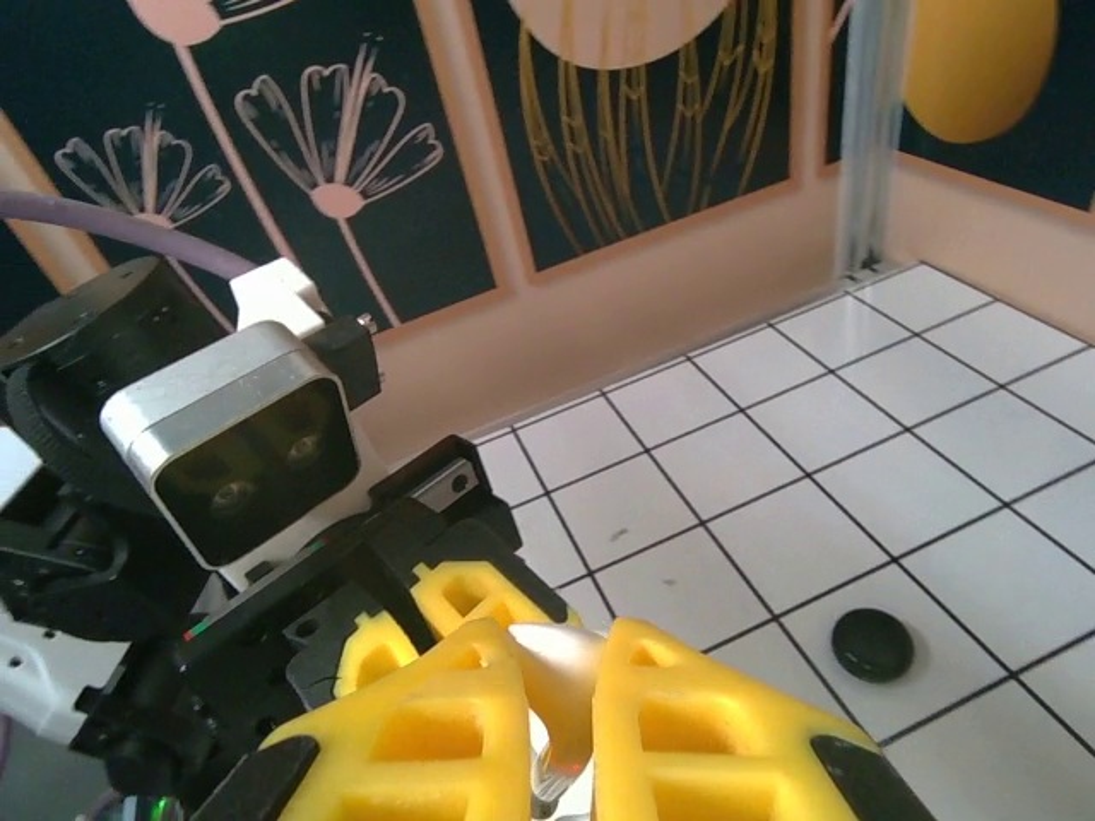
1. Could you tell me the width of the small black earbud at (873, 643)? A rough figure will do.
The small black earbud at (873, 643): about 2 in.
